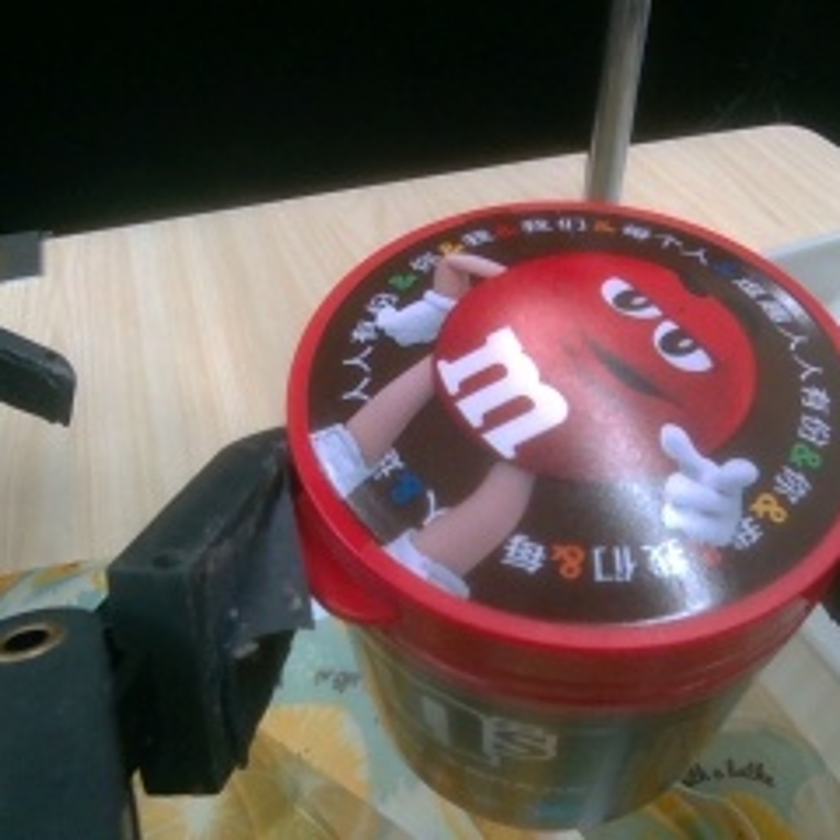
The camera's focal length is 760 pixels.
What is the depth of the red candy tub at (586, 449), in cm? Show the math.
Actual size ≈ 6.4 cm
Edges: (324, 309), (768, 655)
Apparent size = √((768 - 324)² + (655 - 309)²) = 563 px
Distance = focal length × actual size / apparent size = 760 × 6.4 / 563 = 8.6 cm
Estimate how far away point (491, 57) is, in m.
0.828
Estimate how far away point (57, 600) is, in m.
0.232
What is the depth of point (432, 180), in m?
0.498
